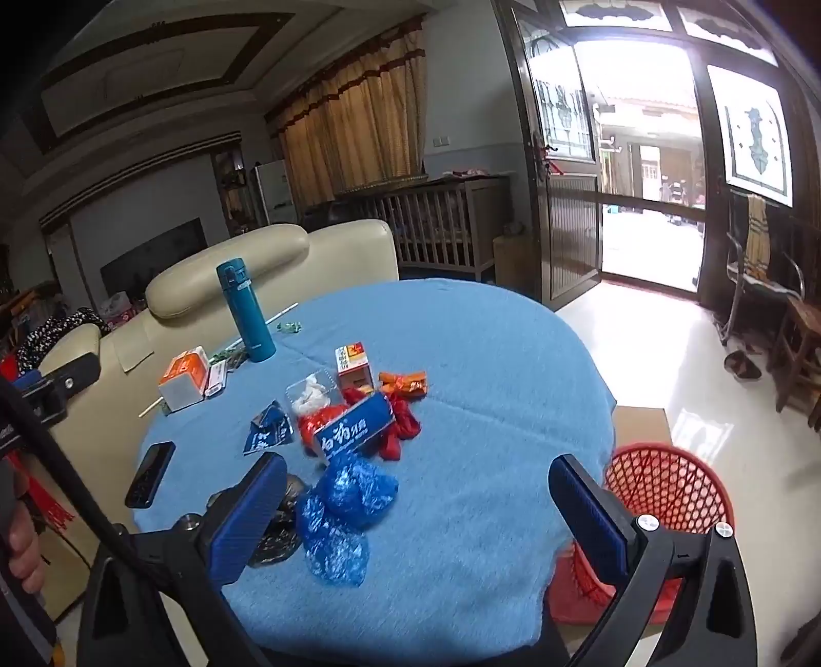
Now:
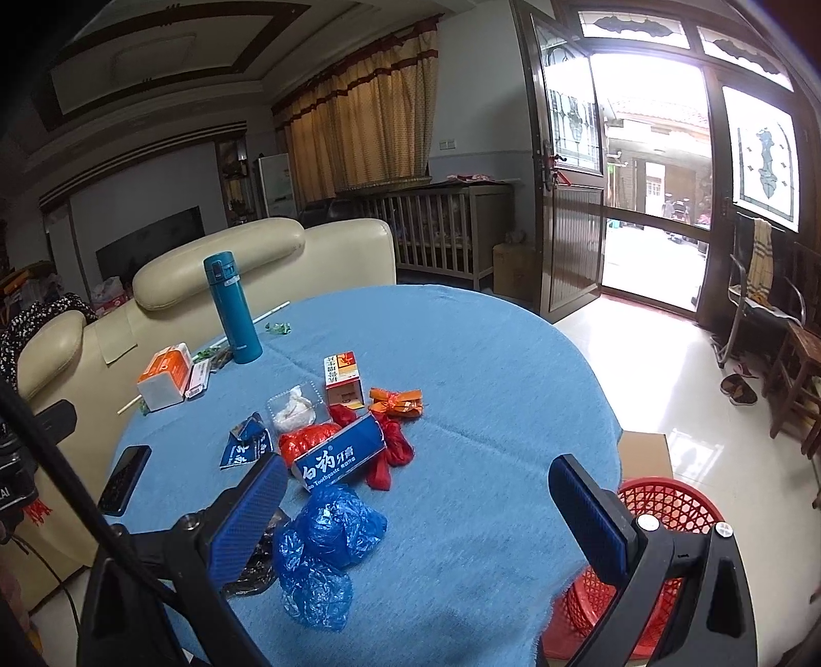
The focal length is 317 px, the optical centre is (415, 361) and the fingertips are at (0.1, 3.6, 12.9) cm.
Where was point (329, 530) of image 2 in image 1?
[346, 489]
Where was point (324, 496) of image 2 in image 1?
[341, 462]
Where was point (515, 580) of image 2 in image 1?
[518, 531]
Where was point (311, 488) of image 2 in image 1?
[329, 458]
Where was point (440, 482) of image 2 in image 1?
[446, 449]
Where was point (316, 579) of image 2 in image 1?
[336, 537]
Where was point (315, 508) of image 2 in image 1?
[334, 471]
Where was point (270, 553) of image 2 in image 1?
[293, 520]
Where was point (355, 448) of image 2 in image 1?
[368, 420]
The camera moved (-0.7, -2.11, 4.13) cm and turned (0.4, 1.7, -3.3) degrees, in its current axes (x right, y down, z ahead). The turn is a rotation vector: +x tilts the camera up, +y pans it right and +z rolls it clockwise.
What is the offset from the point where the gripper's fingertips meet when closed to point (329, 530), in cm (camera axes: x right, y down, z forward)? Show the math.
In image 1: (346, 489)
Lens distortion: too large to triangulate
Depth ~ 21.8 cm
Right of the camera ~ -6.8 cm
Down from the camera ~ 13.3 cm
Offset = (right, down, depth) - fingertips = (-6.8, 13.3, 21.8) - (0.1, 3.6, 12.9) = (-6.9, 9.7, 8.9) cm
Between the fingers? no
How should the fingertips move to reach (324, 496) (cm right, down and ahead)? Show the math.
In image 1: (341, 462)
Lens distortion: too large to triangulate
Depth ~ 24.0 cm
Right of the camera ~ -7.7 cm
Down from the camera ~ 11.3 cm
Offset = (right, down, depth) - fingertips = (-7.7, 11.3, 24.0) - (0.1, 3.6, 12.9) = (-7.8, 7.7, 11.1) cm
Between the fingers? no
